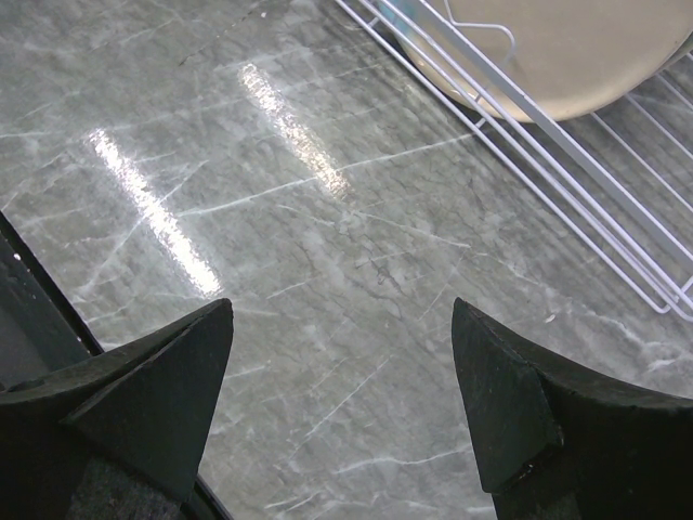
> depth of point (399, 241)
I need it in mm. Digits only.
328
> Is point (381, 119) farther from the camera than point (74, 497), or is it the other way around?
point (381, 119)
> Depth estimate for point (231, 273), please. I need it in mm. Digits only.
324
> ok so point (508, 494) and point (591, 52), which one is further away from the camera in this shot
point (591, 52)
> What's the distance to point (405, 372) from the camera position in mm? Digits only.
321
